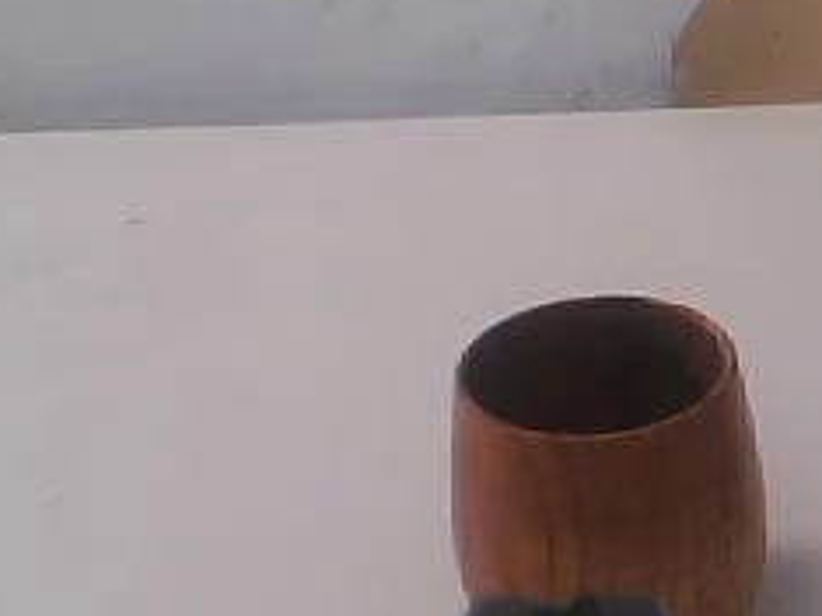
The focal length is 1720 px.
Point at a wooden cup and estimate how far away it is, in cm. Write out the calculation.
Pixel: (610, 470)
Edges: (452, 477), (760, 477)
Span in the image = 760 - 452 = 308 px
Actual span ≈ 7.3 cm
Depth = focal length · actual span / span in the image = 1720 · 7.3 / 308 = 40.8 cm
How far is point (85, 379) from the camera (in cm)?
58.6
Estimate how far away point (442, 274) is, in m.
0.64
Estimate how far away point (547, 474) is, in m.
0.39
